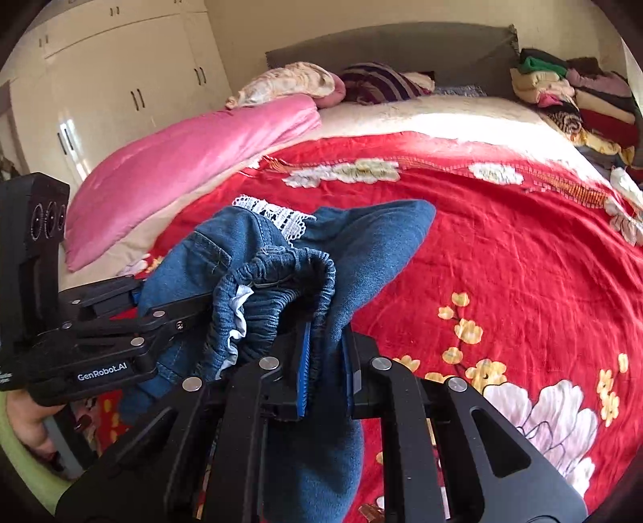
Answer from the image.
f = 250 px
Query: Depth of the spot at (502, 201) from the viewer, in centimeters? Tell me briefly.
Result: The distance between the lens and the spot at (502, 201) is 25.2 centimeters.
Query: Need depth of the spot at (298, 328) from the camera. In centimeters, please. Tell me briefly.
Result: The spot at (298, 328) has a depth from the camera of 10.0 centimeters.
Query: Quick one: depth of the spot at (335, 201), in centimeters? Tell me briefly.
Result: Seen from the camera, the spot at (335, 201) lies at a depth of 32.6 centimeters.
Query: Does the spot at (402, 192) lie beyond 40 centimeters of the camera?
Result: nope
